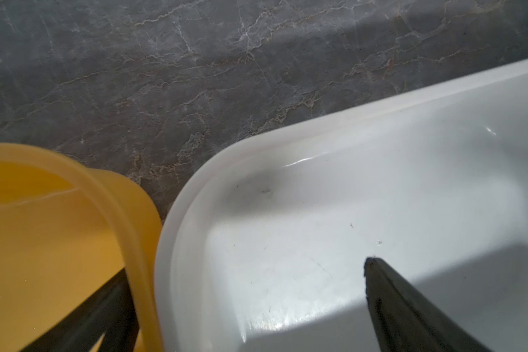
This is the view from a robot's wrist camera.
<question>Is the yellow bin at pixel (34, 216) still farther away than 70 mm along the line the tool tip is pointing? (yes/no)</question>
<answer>no</answer>
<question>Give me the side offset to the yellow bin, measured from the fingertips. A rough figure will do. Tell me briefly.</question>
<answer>130 mm left, roughly.</answer>
